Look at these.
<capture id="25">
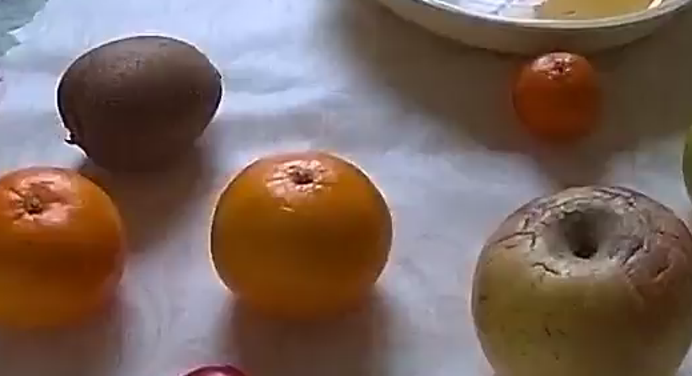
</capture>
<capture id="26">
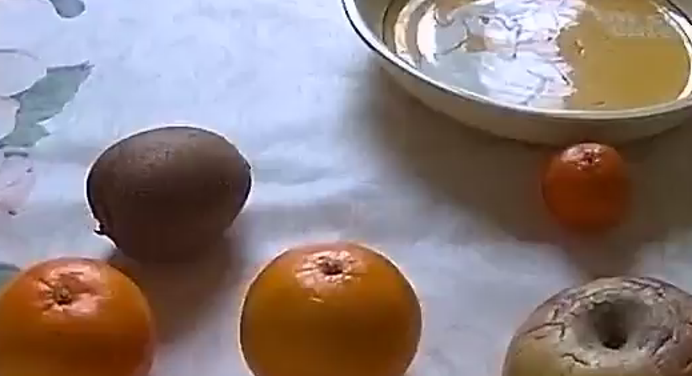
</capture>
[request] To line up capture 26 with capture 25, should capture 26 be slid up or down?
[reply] up
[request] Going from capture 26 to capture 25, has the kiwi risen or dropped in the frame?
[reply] risen
